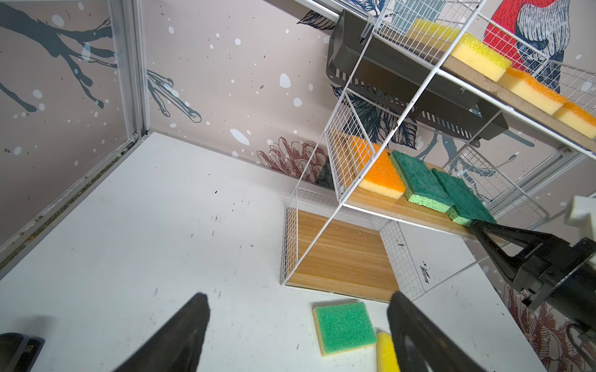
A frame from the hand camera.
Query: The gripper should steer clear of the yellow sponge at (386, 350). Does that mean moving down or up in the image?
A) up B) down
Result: A) up
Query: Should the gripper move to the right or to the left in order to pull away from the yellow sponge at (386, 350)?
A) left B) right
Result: A) left
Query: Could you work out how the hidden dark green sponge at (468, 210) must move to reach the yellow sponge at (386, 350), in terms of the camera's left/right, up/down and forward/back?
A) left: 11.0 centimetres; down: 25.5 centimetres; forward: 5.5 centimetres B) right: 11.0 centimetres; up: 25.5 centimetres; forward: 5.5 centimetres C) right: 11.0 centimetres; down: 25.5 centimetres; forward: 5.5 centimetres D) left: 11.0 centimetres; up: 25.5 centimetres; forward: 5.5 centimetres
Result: A) left: 11.0 centimetres; down: 25.5 centimetres; forward: 5.5 centimetres
